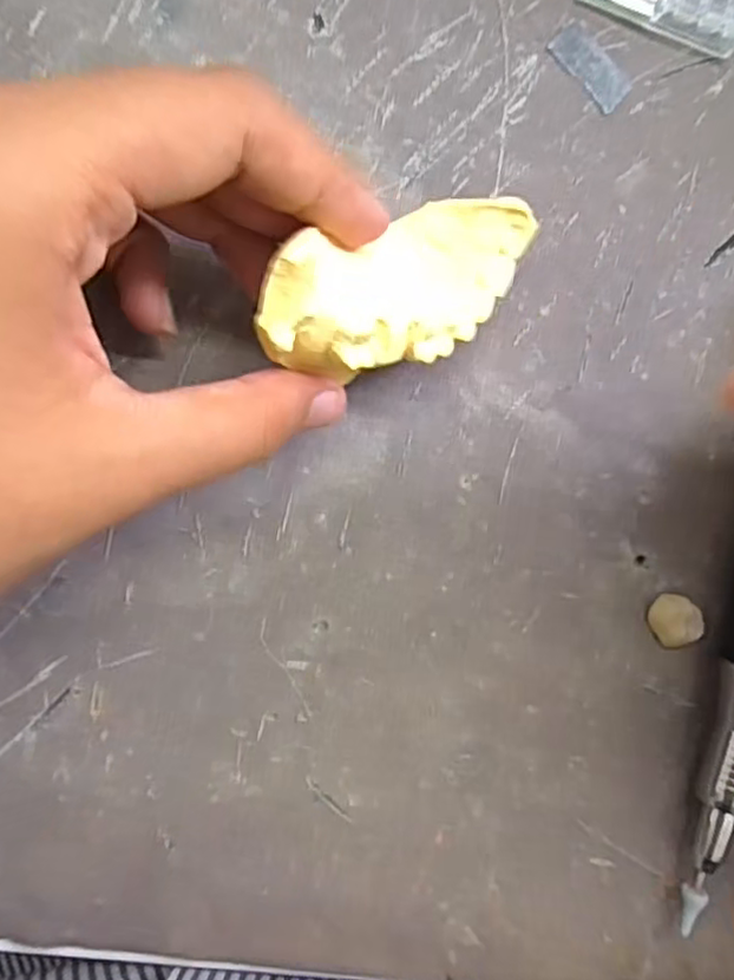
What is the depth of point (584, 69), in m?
0.187
